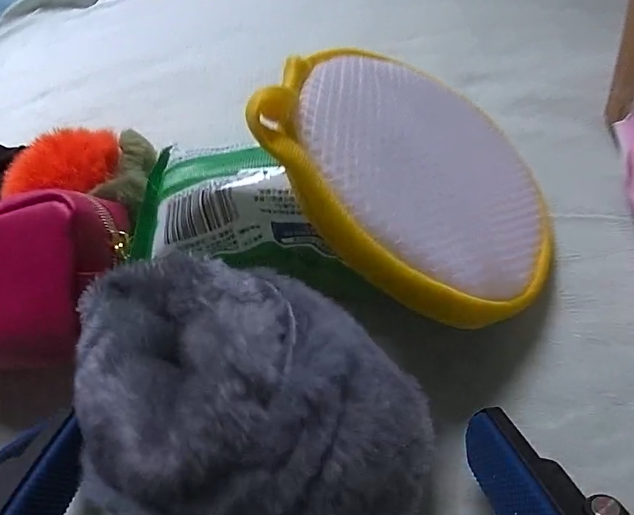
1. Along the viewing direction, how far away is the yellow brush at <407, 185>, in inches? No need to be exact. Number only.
5
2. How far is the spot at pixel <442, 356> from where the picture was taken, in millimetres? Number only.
137
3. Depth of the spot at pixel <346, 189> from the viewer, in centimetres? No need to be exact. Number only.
11
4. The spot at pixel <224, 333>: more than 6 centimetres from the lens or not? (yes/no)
yes
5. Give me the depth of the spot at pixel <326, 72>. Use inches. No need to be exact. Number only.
5
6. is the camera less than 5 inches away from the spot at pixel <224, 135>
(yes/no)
no
